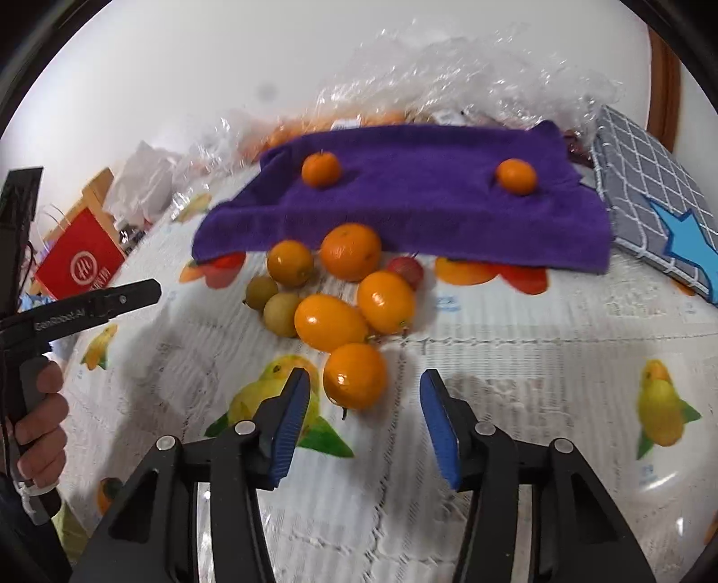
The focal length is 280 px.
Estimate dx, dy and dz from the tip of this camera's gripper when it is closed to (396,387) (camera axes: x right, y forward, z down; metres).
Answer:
(0.015, 0.011, 0.007)

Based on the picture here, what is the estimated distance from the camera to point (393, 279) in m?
0.153

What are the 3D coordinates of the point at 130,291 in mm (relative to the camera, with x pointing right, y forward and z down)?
(-157, 136, -9)

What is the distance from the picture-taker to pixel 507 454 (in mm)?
62

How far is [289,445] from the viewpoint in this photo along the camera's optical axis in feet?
0.262

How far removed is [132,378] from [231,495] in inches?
8.10

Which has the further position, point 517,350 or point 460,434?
point 517,350

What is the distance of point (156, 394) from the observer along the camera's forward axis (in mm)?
154

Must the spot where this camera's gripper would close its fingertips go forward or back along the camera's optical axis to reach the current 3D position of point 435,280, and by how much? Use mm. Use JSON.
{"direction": "forward", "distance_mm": 51}

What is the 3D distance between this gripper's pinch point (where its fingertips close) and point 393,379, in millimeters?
21

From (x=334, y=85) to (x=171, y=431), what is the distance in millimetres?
513

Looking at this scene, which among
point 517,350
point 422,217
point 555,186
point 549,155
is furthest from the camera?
point 549,155

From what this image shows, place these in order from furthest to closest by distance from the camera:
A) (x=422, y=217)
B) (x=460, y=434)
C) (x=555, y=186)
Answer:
1. (x=555, y=186)
2. (x=422, y=217)
3. (x=460, y=434)

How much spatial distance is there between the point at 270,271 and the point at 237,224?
75 mm

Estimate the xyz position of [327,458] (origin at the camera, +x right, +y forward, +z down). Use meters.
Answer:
(-0.018, 0.121, 0.076)

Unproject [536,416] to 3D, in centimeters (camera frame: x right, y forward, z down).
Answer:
(8.8, 11.3, 5.8)

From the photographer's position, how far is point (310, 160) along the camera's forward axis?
10.19 inches

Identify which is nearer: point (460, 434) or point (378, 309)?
point (460, 434)

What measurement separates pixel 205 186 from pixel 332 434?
41.6 cm

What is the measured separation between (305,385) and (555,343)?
0.141 metres

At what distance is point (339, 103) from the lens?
368 mm

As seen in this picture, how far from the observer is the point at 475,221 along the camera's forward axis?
166 mm

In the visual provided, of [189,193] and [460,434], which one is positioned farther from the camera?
[189,193]

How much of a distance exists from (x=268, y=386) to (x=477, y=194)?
0.231m

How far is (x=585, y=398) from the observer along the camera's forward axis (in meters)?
0.110

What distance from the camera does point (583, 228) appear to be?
14.1 centimetres

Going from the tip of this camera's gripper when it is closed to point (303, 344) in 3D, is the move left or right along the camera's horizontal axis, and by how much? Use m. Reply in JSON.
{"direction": "left", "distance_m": 0.039}
